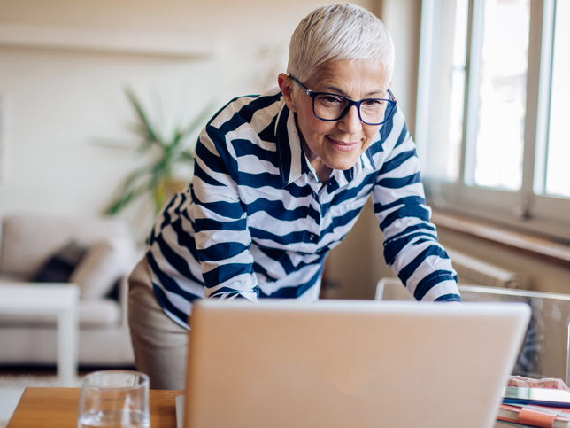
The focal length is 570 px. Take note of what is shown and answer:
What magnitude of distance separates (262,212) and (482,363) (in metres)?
0.63

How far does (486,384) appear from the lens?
643 mm

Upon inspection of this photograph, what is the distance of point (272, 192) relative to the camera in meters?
1.17

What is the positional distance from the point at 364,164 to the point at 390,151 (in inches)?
3.5

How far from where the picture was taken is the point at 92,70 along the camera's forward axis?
4.23 meters

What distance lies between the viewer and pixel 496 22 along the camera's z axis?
2831 mm

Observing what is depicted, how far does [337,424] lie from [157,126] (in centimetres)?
389

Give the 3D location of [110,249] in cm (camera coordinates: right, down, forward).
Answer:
(-104, 21, 341)

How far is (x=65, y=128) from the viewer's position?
4248 mm

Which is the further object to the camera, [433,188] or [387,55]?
[433,188]

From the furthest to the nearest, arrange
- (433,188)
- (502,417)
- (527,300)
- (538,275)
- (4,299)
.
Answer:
(433,188) > (4,299) > (538,275) > (527,300) > (502,417)

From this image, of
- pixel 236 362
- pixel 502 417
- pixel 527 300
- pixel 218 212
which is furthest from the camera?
pixel 527 300

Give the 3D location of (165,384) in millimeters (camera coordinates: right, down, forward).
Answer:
(-303, 433, 1454)

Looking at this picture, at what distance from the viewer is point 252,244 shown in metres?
1.26

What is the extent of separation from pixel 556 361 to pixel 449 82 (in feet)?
8.02

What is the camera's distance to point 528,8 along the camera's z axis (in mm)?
2496

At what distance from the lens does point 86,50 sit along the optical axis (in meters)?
4.20

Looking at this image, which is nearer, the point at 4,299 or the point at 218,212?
the point at 218,212

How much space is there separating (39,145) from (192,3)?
1546 millimetres

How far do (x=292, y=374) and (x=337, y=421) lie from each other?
0.28 ft

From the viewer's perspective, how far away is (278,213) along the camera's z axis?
1197 millimetres

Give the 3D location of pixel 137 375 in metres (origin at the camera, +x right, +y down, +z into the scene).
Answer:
(-0.19, 0.21, 0.73)
